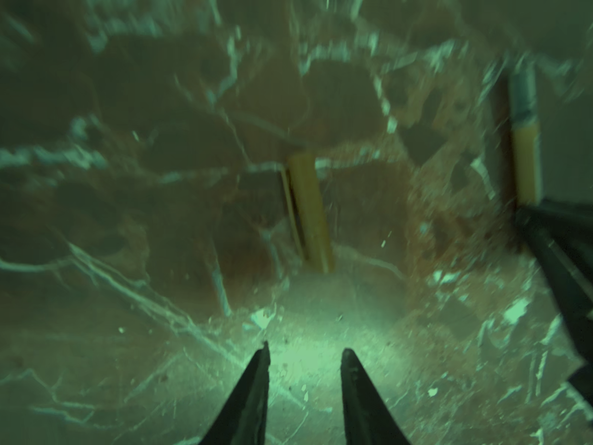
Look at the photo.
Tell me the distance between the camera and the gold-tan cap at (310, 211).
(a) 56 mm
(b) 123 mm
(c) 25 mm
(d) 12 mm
(b)
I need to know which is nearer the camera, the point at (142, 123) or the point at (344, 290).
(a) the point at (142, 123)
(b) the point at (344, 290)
(a)
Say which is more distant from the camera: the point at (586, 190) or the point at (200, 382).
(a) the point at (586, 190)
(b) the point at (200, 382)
(a)
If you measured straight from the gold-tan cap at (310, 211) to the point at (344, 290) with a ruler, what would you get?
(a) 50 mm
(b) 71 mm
(a)
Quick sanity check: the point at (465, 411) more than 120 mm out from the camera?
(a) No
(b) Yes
(b)
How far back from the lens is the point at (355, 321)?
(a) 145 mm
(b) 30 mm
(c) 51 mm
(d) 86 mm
(a)
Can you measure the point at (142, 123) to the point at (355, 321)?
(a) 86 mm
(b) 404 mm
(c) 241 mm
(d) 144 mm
(d)
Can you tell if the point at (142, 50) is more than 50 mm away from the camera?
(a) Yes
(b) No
(a)
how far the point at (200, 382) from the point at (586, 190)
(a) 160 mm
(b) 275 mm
(b)
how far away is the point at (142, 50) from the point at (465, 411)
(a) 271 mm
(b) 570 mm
(a)
